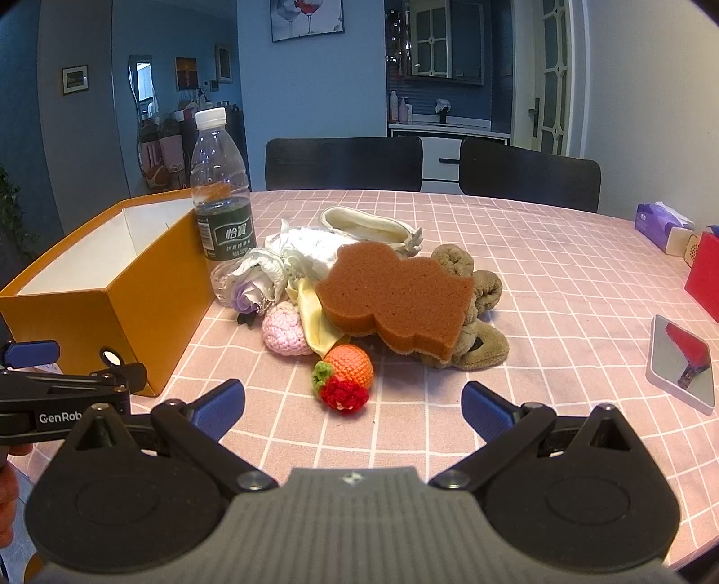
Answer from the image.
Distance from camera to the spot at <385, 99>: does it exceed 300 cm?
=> No
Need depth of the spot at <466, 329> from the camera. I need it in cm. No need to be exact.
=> 28
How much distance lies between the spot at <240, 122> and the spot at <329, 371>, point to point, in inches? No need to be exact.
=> 148
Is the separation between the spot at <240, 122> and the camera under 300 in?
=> Yes
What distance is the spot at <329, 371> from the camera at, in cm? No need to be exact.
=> 25
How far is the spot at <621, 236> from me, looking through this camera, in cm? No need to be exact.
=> 57
